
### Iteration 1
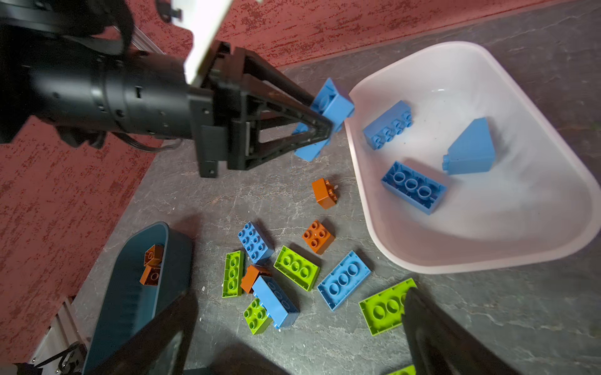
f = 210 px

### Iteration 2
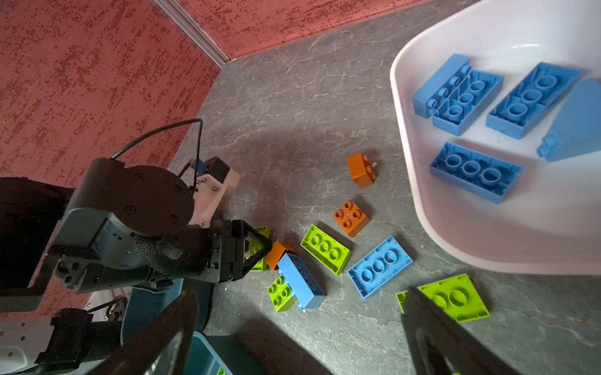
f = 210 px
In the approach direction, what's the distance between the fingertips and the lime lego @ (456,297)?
6.0 cm

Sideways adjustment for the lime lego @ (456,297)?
14.2 cm to the right

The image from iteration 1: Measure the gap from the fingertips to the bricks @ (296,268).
21.2 cm

